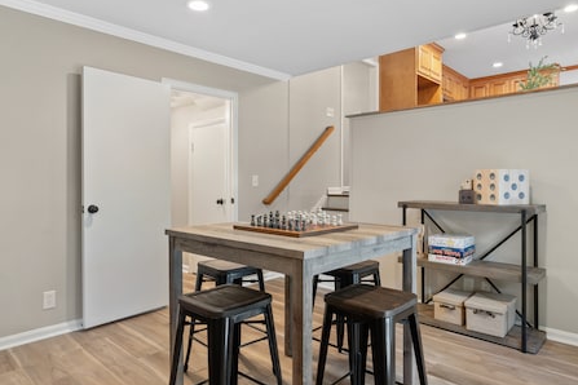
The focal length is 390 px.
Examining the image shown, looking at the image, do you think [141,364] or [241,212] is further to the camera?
[241,212]

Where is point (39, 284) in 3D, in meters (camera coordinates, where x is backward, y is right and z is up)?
(-2.86, -1.83, -0.67)

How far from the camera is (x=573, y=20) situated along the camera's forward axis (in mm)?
4245

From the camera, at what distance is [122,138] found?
315 cm

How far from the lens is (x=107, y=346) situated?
2.74 meters

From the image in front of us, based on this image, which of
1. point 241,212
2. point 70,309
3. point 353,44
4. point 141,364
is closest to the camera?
point 141,364

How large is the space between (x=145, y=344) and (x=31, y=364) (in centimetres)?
67

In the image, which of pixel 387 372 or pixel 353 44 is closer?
pixel 387 372

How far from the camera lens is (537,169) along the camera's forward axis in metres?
2.88

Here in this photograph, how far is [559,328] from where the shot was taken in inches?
111

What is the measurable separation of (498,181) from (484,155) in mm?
416

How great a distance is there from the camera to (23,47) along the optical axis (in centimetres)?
270

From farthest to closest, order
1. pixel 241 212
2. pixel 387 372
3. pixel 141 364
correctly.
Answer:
pixel 241 212
pixel 141 364
pixel 387 372

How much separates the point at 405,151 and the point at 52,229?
119 inches

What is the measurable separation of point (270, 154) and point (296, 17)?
1.89 m

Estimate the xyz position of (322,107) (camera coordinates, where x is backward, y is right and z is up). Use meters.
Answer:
(-5.34, 0.47, 1.19)

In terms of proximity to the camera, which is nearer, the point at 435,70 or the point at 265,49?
the point at 265,49

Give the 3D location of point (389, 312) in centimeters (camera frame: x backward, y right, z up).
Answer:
(-150, 39, -45)

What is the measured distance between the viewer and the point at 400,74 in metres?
5.32

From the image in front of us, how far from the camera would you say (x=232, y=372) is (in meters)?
1.90

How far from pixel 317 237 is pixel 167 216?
7.21 feet

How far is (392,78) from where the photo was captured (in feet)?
17.7

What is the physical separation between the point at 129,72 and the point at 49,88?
2.13 ft
